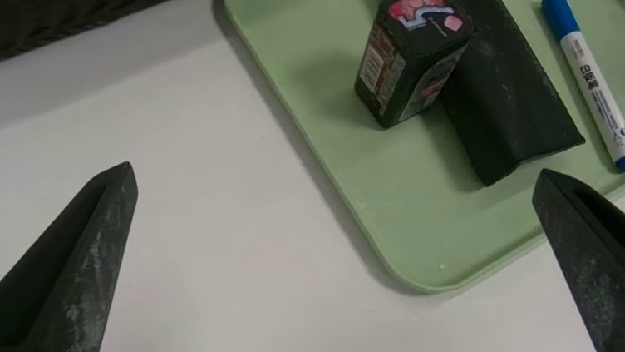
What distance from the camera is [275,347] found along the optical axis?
0.30 m

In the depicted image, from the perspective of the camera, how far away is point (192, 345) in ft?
0.95

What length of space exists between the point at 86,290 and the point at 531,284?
0.980 ft

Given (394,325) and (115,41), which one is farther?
(115,41)

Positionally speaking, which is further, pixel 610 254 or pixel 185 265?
pixel 185 265

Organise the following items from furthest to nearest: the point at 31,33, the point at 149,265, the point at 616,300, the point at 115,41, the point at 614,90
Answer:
the point at 614,90 → the point at 115,41 → the point at 31,33 → the point at 149,265 → the point at 616,300

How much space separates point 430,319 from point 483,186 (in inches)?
3.75

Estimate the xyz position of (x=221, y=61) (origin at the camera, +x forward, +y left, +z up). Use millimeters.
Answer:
(373, 64, 79)

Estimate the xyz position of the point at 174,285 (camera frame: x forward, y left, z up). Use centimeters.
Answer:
(30.4, 8.0, -6.3)

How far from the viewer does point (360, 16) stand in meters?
0.40

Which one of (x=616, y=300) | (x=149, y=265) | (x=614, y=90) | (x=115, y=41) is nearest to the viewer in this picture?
(x=616, y=300)

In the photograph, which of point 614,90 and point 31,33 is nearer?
point 31,33

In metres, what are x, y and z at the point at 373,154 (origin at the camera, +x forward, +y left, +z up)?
(0.353, -0.039, 0.014)

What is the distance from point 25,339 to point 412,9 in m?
0.27

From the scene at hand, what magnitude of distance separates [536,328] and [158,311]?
221mm

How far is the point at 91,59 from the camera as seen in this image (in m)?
0.36

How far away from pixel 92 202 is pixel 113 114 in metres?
0.26

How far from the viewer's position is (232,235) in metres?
0.32

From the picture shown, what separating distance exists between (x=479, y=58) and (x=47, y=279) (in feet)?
1.01

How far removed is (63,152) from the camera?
1.085ft

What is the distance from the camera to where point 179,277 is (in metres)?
0.31

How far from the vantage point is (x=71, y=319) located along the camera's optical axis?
83 millimetres

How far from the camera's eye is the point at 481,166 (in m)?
0.34
